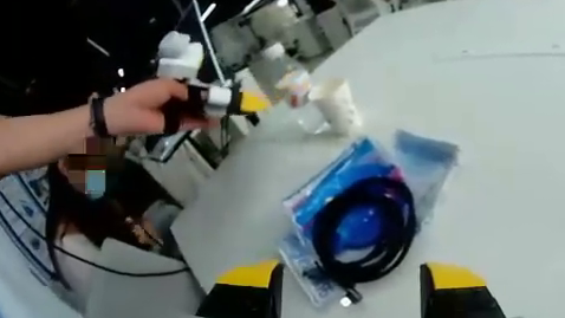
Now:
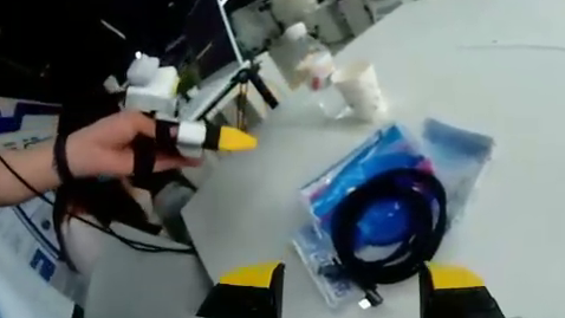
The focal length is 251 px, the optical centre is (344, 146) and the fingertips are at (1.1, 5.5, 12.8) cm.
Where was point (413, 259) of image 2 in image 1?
[387, 259]
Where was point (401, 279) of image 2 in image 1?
[377, 277]
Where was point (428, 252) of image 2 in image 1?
[400, 252]
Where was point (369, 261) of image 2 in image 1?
[348, 263]
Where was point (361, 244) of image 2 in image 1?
[340, 248]
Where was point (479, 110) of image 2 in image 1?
[448, 119]
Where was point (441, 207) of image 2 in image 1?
[410, 210]
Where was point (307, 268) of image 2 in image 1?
[293, 272]
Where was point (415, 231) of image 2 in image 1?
[388, 233]
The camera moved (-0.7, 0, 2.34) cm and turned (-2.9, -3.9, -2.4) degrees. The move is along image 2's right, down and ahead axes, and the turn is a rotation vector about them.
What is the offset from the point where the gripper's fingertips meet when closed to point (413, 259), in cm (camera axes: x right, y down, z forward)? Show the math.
Match in image 1: (387, 259)
Lens distortion: too large to triangulate
Depth by eye ≈ 17.3 cm
Right of the camera ≈ 5.2 cm
Down from the camera ≈ 8.6 cm
From the fingertips = (right, down, depth) - fingertips = (5.2, 8.6, 17.3) - (1.1, 5.5, 12.8) = (4.1, 3.1, 4.5) cm
Is that point where the fingertips would close? no
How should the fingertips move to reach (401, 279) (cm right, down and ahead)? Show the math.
Match in image 1: (377, 277)
Lens distortion: too large to triangulate
Depth by eye ≈ 17.0 cm
Right of the camera ≈ 4.3 cm
Down from the camera ≈ 10.2 cm
From the fingertips = (right, down, depth) - fingertips = (4.3, 10.2, 17.0) - (1.1, 5.5, 12.8) = (3.2, 4.7, 4.2) cm
Is that point where the fingertips would close? no
